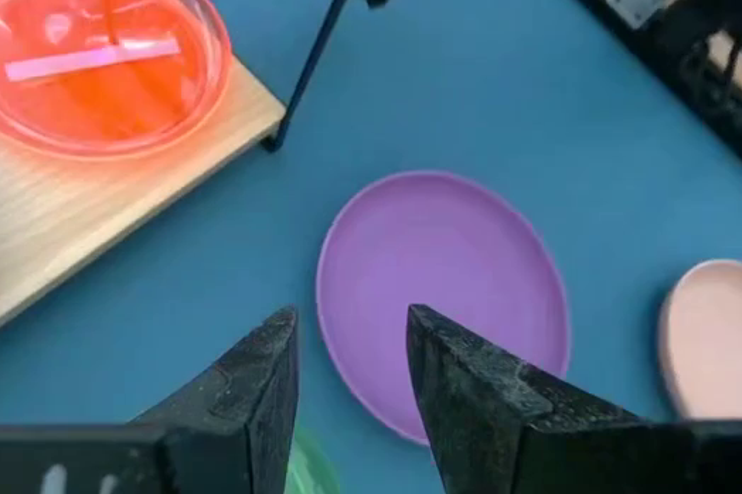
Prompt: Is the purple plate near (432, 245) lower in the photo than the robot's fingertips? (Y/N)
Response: N.

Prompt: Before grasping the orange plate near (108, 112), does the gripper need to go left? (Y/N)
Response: Y.

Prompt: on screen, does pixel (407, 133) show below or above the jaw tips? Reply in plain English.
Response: In the frame, pixel (407, 133) is above the jaw tips.

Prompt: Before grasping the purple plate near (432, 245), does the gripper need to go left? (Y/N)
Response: N.

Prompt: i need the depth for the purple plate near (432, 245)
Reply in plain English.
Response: Roughly 350mm from the viewpoint.

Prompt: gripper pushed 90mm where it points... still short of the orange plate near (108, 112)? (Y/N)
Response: Y.

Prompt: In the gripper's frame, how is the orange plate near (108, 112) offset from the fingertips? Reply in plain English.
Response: The gripper should go 136mm to the left, 37mm up and 182mm forward.

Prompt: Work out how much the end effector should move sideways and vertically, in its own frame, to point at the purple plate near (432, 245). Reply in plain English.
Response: Shift 74mm to the right and 65mm down.

